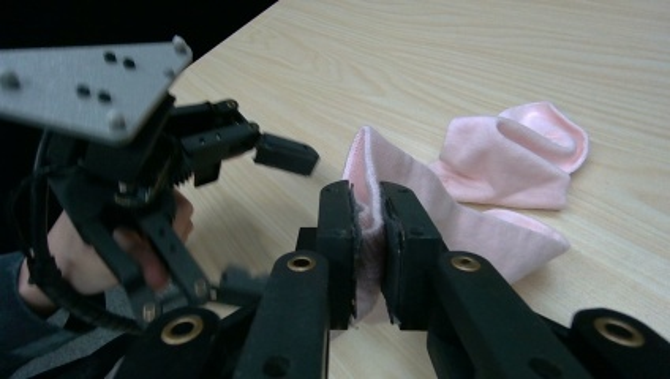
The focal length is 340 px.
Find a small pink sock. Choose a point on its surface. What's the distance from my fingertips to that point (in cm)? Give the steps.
Where the fingertips would meet: pixel (361, 209), depth ≈ 11.2 cm
Small pink sock: pixel (512, 153), depth ≈ 20.0 cm
Forward = object depth − fingertip depth = 20.0 − 11.2 = 8.8 cm
Right of the fingertips ≈ 9.6 cm
Down from the fingertips ≈ -2.7 cm
Total distance = √(forward² + right² + down²) = √(8.8² + 9.6² + (-2.7)²) = 13.3 cm
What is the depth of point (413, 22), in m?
0.38
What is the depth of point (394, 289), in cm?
8.1
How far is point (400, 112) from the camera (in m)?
0.30
